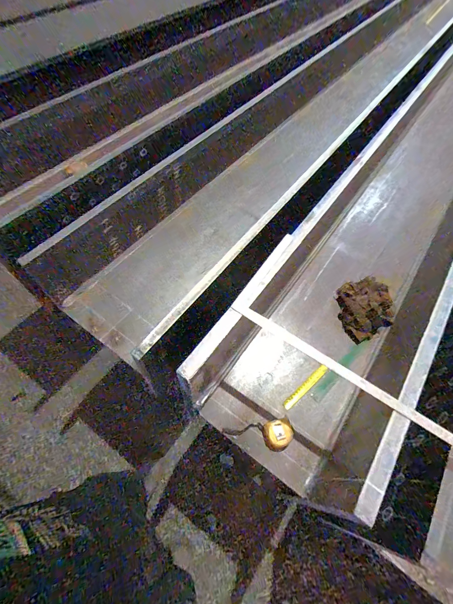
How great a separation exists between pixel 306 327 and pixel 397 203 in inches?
27.62

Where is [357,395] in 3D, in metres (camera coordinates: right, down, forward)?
(0.347, 0.248, 0.769)

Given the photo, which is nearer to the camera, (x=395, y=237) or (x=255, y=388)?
(x=255, y=388)

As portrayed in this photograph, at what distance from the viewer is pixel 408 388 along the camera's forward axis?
558mm

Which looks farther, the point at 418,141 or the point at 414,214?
the point at 418,141

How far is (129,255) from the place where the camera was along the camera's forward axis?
0.957m

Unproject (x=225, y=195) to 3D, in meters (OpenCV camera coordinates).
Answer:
(-0.003, -0.423, 1.157)

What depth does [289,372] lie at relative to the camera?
807 millimetres

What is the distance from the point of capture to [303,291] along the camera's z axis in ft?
3.029

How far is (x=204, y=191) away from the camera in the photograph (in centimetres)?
110.7

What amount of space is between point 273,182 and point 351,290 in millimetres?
596

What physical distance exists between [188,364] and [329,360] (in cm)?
29.0

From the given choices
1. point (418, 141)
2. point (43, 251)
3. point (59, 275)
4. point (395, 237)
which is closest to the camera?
point (43, 251)

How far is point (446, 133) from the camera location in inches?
56.82

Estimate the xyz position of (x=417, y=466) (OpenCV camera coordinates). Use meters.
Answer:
(0.361, 0.312, 0.550)

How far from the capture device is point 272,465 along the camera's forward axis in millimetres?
692

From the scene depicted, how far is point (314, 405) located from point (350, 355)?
0.640 ft

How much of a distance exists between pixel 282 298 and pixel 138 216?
0.510 metres

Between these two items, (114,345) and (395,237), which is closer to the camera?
(114,345)

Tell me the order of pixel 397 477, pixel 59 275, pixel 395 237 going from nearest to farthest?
pixel 397 477 < pixel 59 275 < pixel 395 237

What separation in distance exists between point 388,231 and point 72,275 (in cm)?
109.2

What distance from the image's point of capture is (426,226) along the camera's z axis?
1.092 m

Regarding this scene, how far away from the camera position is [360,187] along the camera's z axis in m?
1.172
